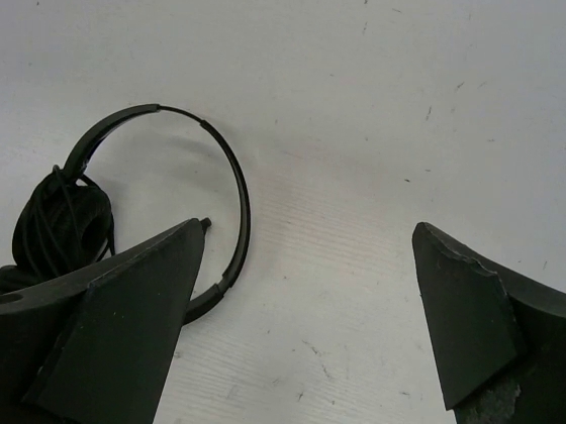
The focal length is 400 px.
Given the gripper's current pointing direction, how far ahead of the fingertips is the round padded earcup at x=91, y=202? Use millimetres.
Approx. 80 mm
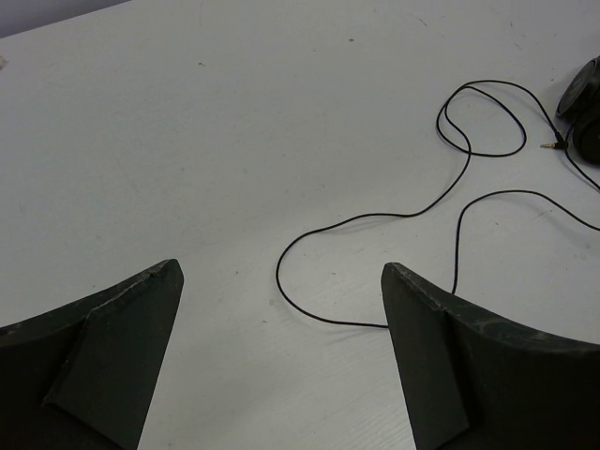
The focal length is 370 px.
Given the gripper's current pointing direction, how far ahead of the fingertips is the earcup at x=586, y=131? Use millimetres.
Approx. 254 mm
